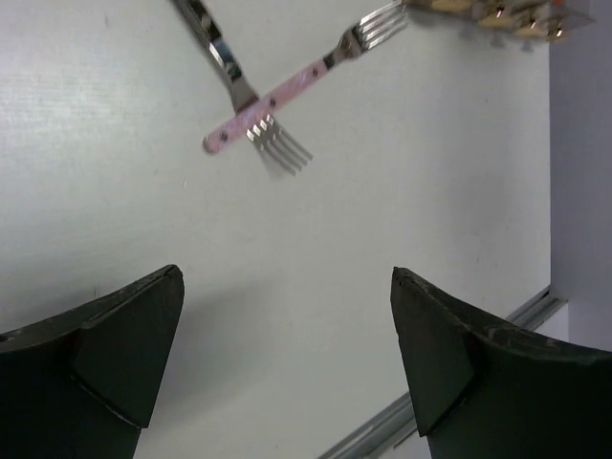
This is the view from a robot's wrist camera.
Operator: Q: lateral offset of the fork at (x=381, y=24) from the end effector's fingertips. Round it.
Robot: Right 8 cm
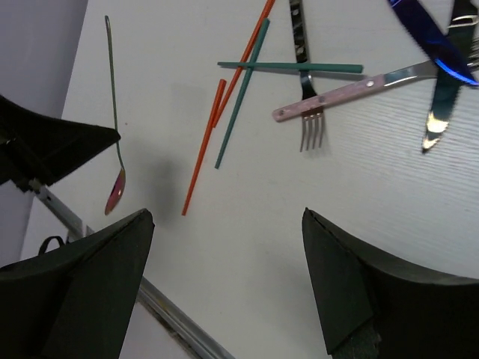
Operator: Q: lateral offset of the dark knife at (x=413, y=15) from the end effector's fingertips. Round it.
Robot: Right 16 cm
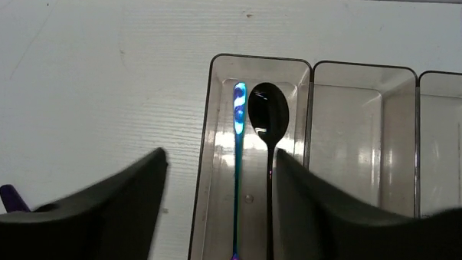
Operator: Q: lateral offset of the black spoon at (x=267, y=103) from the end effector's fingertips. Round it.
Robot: Right 4 cm
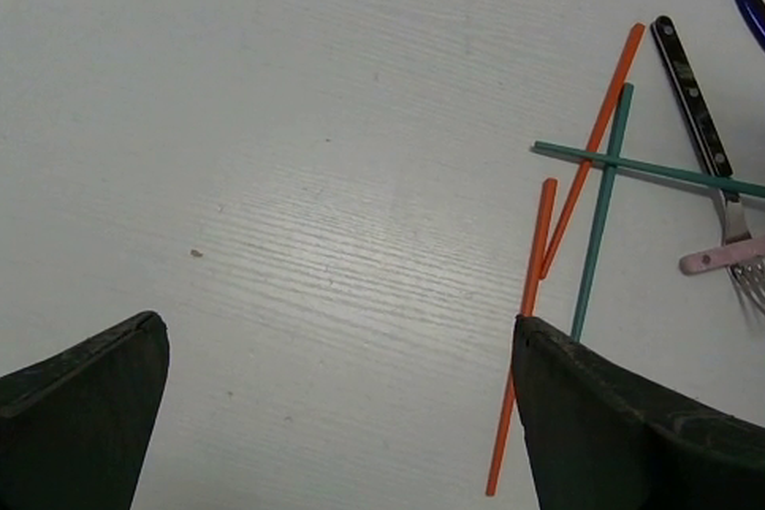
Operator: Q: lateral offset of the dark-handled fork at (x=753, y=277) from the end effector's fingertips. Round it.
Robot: Right 25 cm
